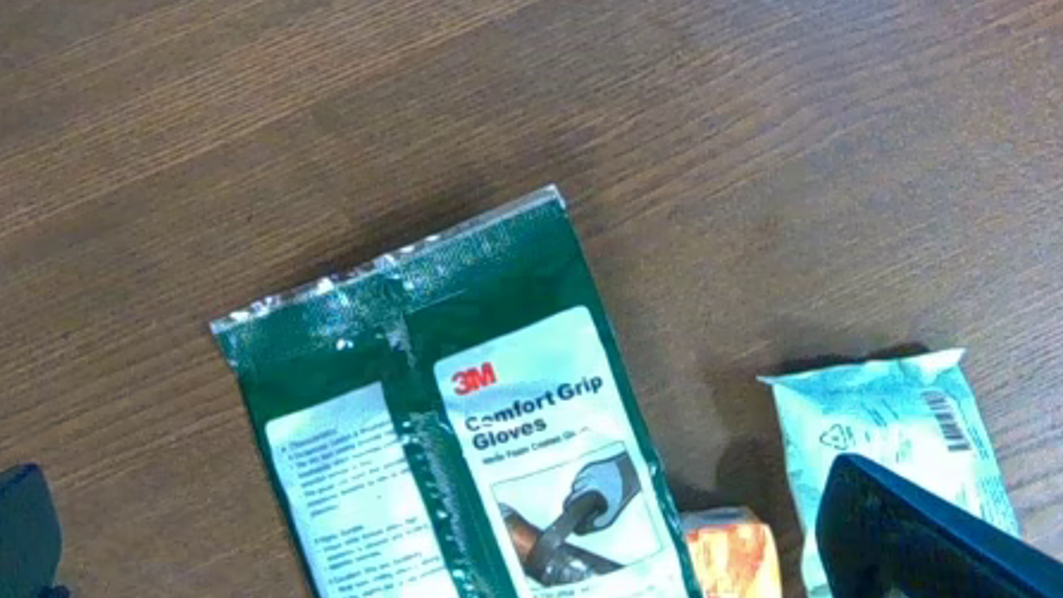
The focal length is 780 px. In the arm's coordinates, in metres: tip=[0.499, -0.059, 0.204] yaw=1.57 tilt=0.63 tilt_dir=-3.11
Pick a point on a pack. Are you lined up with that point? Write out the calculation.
Pack: at (465, 468)
Spot straight below the gripper: (449, 413)
Error right in the picture ≈ 0.006 m
Error up in the picture ≈ -0.019 m
Picture right, in the arm's axes = (cos(yaw), sin(yaw)) = (cos(1.57), sin(1.57)) = (0.001, 1.000)
Picture up, in the arm's axes = (-sin(yaw), cos(yaw)) = (-1.000, 0.001)
Move = error right * picture right + error up * picture up = 0.006 * (0.001, 1.000) + (-0.019) * (-1.000, 0.001) = (0.019, 0.006) m
Goal = tip + move = (0.499, -0.059) + (0.019, 0.006) = (0.518, -0.053) m
Length of the move = sqrt(0.019^2 + 0.006^2) = 0.01992 m
Lined up (within 0.02 m)? 0.01992 < 0.02, so yes
